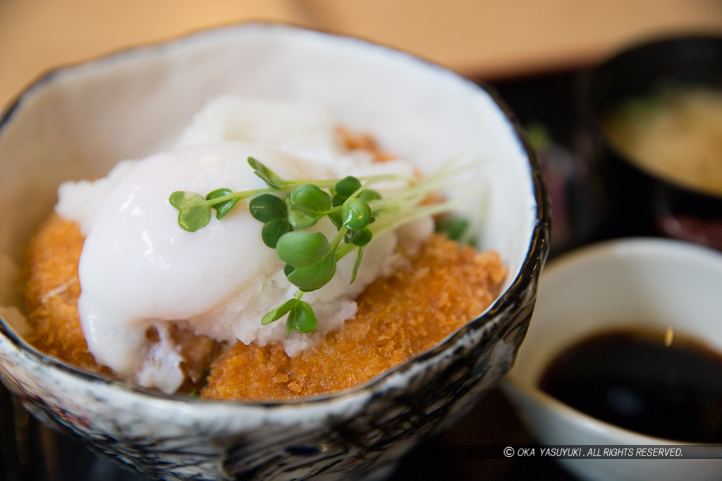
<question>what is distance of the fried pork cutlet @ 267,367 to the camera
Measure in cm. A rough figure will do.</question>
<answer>20</answer>
